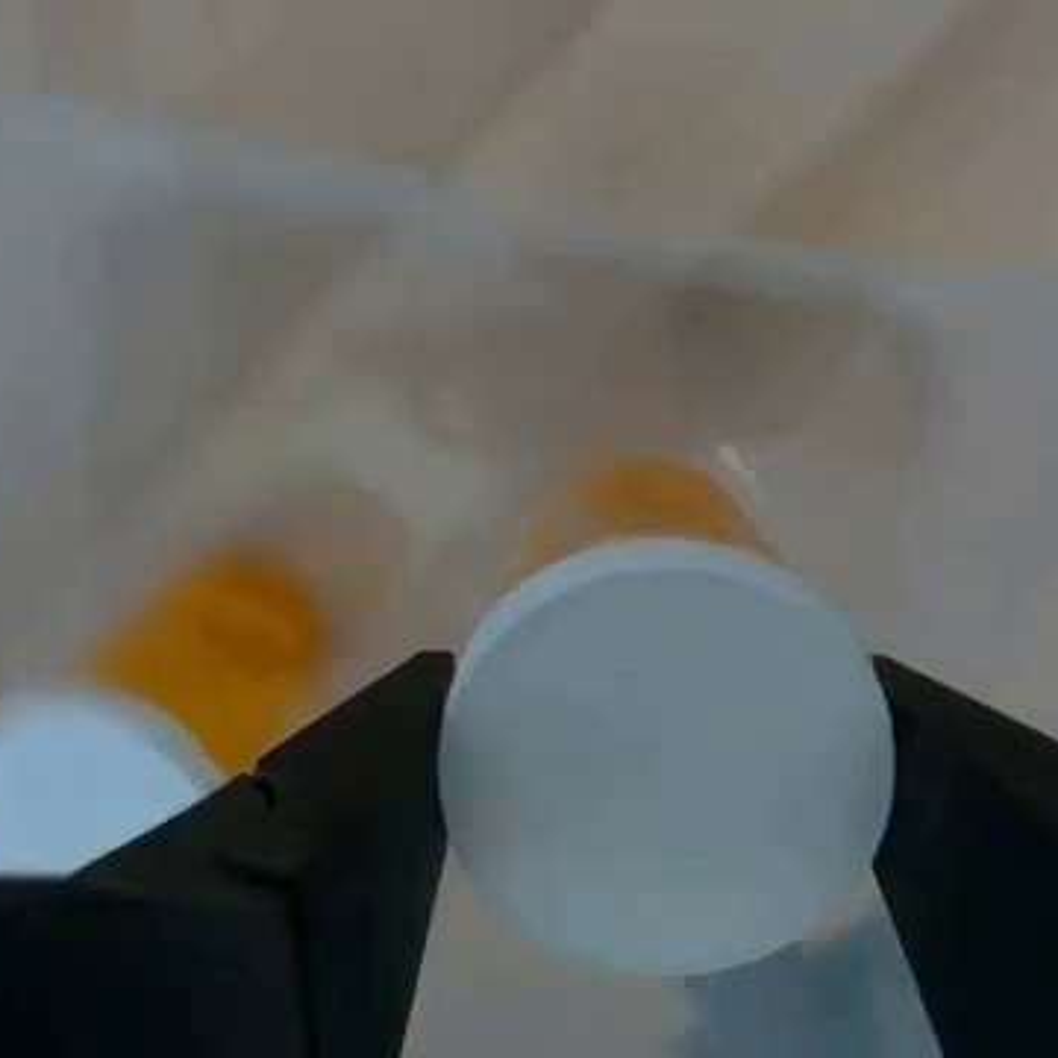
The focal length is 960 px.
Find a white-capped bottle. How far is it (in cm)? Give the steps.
Pixel: (662, 747)
Edge pixels: (448, 717), (889, 717)
Span in the image = 889 - 448 = 441 px
Physical span ≈ 4.1 cm
Distance from the camera = focal length · physical span / span in the image = 960 · 4.1 / 441 = 8.9 cm
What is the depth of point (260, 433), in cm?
20.7
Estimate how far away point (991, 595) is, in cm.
22.0
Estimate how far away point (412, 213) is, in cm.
19.1
